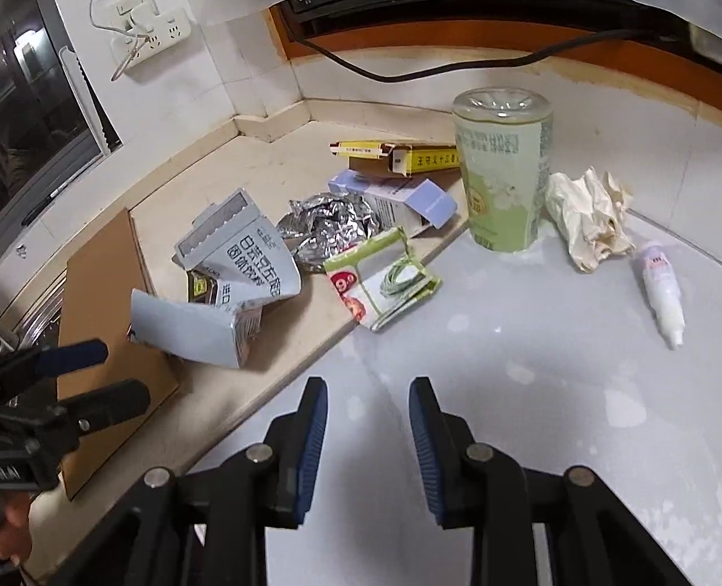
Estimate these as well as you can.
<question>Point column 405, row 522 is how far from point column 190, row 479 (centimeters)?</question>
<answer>11.5</answer>
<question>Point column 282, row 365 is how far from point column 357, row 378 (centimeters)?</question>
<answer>5.2</answer>
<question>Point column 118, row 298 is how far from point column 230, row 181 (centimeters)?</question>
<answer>23.1</answer>
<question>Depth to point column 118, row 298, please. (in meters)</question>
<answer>0.327</answer>
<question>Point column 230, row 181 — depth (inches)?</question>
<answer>18.1</answer>
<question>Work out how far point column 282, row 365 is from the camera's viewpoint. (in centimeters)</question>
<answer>22.1</answer>
